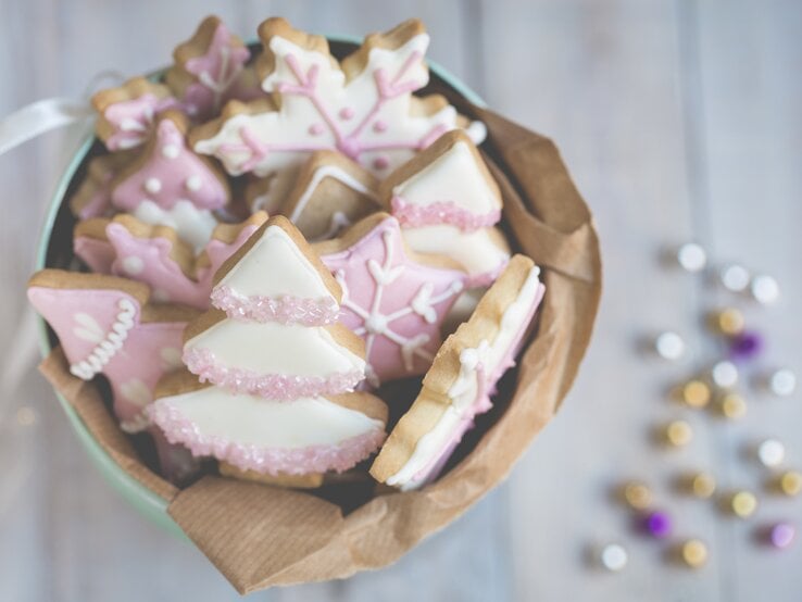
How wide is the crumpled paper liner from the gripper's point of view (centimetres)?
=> 16.7 centimetres.
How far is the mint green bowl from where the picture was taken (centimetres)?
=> 56.7 centimetres.
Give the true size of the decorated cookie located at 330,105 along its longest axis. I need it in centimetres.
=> 8.0 centimetres.
